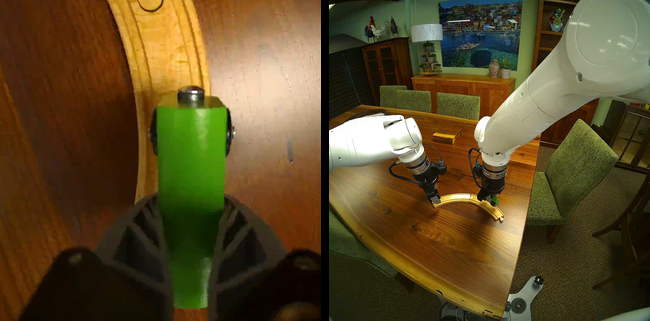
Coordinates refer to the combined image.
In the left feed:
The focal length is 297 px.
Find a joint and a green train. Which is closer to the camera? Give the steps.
Joint: at (150, 1), depth ≈ 14.7 cm
Green train: at (191, 157), depth ≈ 9.7 cm
Compare the depths: 9.7 < 14.7
Closer: green train
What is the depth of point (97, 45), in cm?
15.9
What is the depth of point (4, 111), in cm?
15.9
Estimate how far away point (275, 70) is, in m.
0.168
